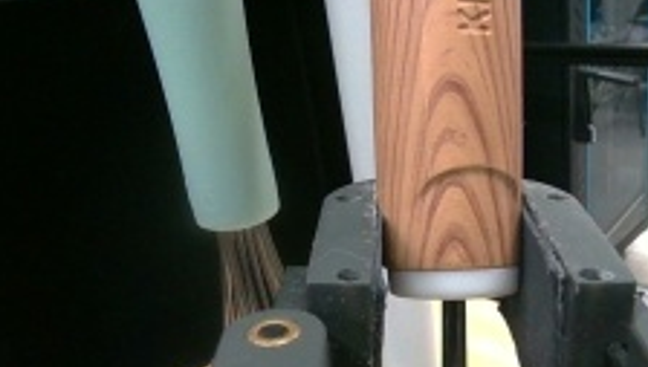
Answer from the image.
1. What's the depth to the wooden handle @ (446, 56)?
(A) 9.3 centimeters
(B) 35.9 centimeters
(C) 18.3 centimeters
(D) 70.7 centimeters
A
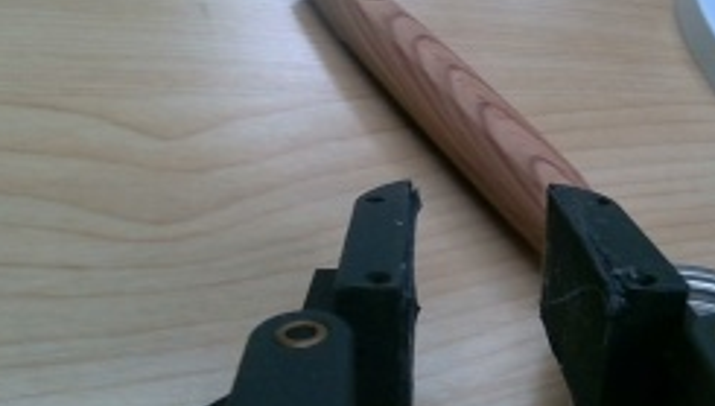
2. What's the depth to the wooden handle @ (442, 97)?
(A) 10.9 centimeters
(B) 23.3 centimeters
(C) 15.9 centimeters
C
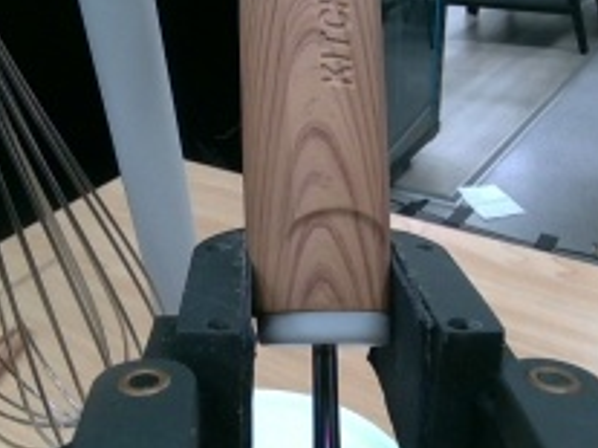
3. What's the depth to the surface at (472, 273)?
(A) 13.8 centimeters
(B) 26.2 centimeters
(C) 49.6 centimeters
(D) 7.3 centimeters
C
